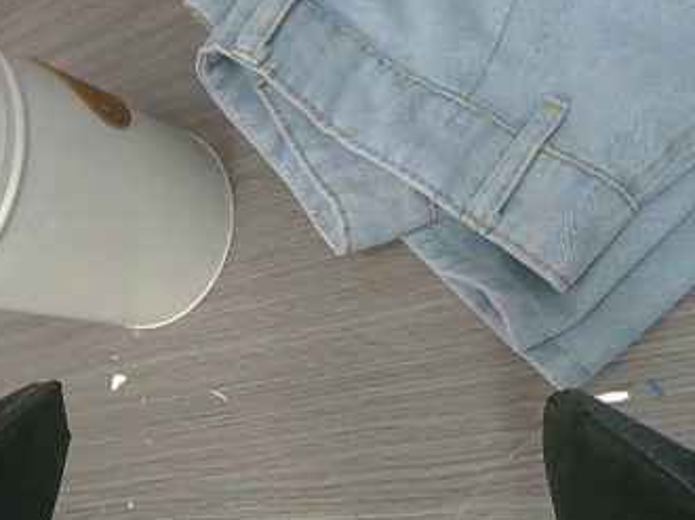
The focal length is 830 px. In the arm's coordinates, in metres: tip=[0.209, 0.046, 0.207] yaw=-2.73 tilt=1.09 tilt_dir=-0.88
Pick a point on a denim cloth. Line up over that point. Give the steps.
Denim cloth: pixel (542, 36)
Where the gripper would land: (550, 416)
Error right in the picture ~ 0.008 m
Error up in the picture ~ 0.148 m
Picture right, in the arm's axes = (cos(yaw), sin(yaw)) = (cos(-2.73), sin(-2.73)) = (-0.916, -0.400)
Picture up, in the arm's axes = (-sin(yaw), cos(yaw)) = (0.400, -0.916)
Move = error right * picture right + error up * picture up = 0.008 * (-0.916, -0.400) + 0.148 * (0.400, -0.916) = (0.052, -0.139) m
Target = tip + move = (0.209, 0.046) + (0.052, -0.139) = (0.261, -0.093) m
Length of the move = sqrt(0.052**2 + (-0.139)**2) = 0.148 m
Already lined up (within 0.02 m)? 0.148 >= 0.02, so no
